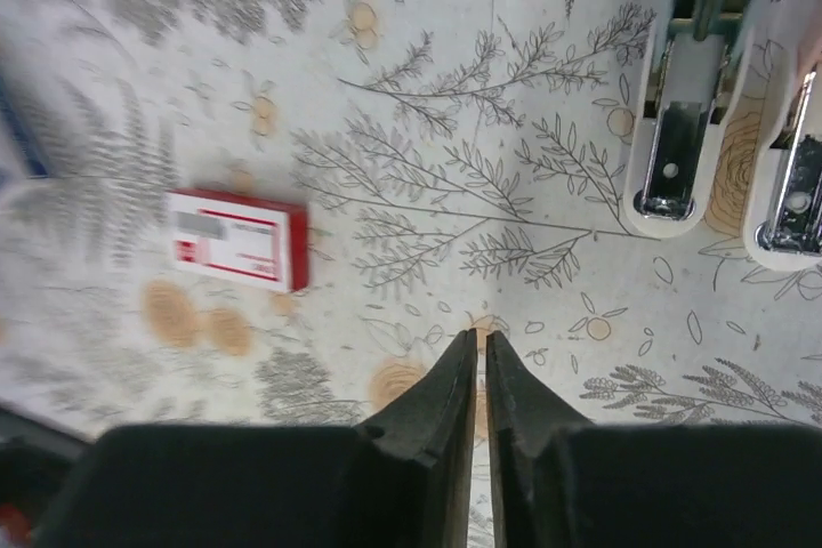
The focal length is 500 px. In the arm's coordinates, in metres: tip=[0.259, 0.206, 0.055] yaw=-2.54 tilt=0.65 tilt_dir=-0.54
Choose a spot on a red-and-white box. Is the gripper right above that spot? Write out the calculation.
Red-and-white box: pixel (238, 242)
Going straight down, the gripper lands at: (521, 288)
Gap right in the image ~ -0.125 m
Gap up in the image ~ 0.014 m
Image right, in the arm's axes = (cos(yaw), sin(yaw)) = (cos(-2.54), sin(-2.54)) = (-0.824, -0.566)
Image up, in the arm's axes = (-sin(yaw), cos(yaw)) = (0.566, -0.824)
Move = gap right * image right + gap up * image up = -0.125 * (-0.824, -0.566) + 0.014 * (0.566, -0.824) = (0.111, 0.059) m
New position = tip + move = (0.259, 0.206) + (0.111, 0.059) = (0.370, 0.265) m
Distance to move = sqrt(0.111**2 + 0.059**2) = 0.126 m
Lined up (within 0.02 m)? 0.126 >= 0.02, so no
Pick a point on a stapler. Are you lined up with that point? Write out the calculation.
Stapler: pixel (701, 34)
Going straight down, the gripper lands at: (521, 288)
Gap right in the image ~ 0.055 m
Gap up in the image ~ 0.085 m
Image right, in the arm's axes = (cos(yaw), sin(yaw)) = (cos(-2.54), sin(-2.54)) = (-0.824, -0.566)
Image up, in the arm's axes = (-sin(yaw), cos(yaw)) = (0.566, -0.824)
Move = gap right * image right + gap up * image up = 0.055 * (-0.824, -0.566) + 0.085 * (0.566, -0.824) = (0.003, -0.101) m
New position = tip + move = (0.259, 0.206) + (0.003, -0.101) = (0.262, 0.105) m
Distance to move = sqrt(0.003**2 + (-0.101)**2) = 0.101 m
Lined up (within 0.02 m)? 0.101 >= 0.02, so no
